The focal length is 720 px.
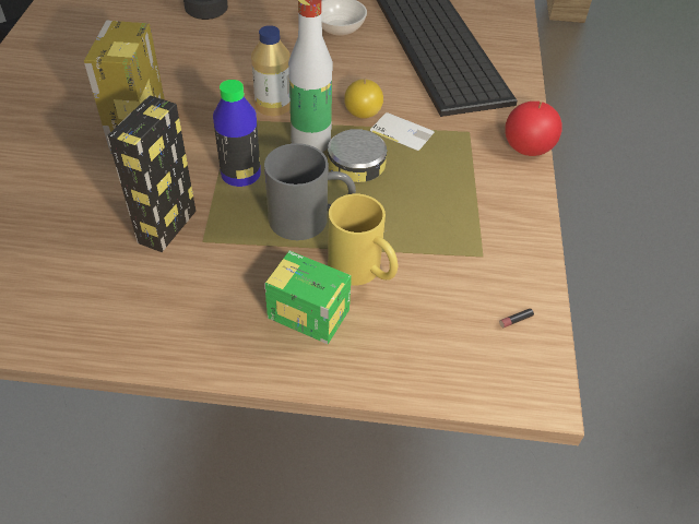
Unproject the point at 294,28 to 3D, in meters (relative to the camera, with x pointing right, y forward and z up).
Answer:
(-0.099, 1.283, 0.418)

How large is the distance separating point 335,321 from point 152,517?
3.246ft

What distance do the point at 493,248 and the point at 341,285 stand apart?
0.813ft

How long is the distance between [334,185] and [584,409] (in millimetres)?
1099

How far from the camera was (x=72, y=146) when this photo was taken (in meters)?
1.06

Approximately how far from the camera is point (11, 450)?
5.494ft

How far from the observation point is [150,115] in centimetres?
82.5

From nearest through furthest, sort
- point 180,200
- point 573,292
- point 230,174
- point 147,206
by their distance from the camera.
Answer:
1. point 147,206
2. point 180,200
3. point 230,174
4. point 573,292

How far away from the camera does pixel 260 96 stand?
1.10 meters

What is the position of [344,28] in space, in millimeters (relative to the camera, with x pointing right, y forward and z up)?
(-9, 1237, 403)

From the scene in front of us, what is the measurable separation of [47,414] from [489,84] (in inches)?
51.15

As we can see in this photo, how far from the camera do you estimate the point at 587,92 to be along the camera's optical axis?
267.1cm

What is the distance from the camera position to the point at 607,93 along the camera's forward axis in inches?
105.15

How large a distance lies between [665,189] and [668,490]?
1.06 metres

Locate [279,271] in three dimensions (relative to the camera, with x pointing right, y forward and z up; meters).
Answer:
(-0.081, 0.826, -0.011)

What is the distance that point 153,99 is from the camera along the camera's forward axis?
84.4cm

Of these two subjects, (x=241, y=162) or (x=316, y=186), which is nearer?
(x=316, y=186)

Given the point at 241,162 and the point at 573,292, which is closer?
the point at 241,162

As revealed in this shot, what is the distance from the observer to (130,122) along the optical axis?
2.673 feet

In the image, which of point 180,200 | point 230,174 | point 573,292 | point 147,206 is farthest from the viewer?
point 573,292

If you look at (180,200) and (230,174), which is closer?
(180,200)

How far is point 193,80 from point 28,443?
1021 millimetres

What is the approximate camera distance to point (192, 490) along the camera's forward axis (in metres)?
1.63
